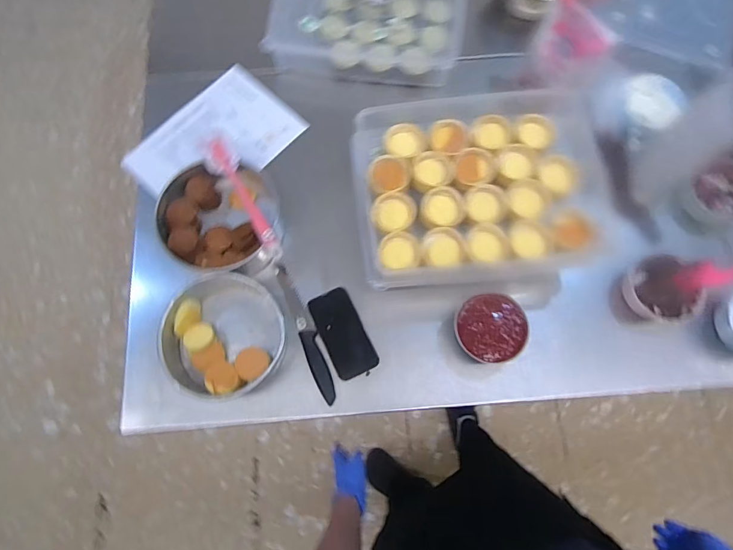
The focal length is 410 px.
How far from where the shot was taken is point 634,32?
871 mm

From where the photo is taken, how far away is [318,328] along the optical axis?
0.69 metres

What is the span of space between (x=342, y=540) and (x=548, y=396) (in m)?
0.39

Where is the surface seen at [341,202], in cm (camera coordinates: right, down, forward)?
(-4.2, -12.6, 72.0)

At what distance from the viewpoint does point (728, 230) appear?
2.470 feet

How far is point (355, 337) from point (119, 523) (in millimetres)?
1173

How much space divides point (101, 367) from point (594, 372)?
148.9cm

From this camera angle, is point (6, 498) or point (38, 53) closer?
point (6, 498)

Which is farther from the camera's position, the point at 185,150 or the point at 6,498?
the point at 6,498

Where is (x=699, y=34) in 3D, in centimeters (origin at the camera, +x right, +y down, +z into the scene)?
(67.2, -48.5, 85.4)

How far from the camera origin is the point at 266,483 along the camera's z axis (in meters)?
1.30

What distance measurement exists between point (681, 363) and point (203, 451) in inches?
50.91

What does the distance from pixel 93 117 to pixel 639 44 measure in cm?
180.2

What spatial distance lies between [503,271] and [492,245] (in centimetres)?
4.4

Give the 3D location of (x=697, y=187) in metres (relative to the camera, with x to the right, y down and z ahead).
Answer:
(0.599, -0.159, 0.762)

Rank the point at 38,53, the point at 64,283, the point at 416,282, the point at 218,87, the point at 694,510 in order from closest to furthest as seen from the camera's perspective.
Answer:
the point at 416,282, the point at 218,87, the point at 694,510, the point at 64,283, the point at 38,53

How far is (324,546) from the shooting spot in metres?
0.52

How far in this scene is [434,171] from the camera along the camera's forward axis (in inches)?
26.92

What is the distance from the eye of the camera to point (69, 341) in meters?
1.41

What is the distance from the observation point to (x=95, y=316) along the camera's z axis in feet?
4.69

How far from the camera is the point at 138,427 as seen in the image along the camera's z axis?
65.2 centimetres

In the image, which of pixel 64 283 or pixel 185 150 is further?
pixel 64 283

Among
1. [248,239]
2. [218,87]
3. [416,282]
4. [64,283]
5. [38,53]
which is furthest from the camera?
[38,53]
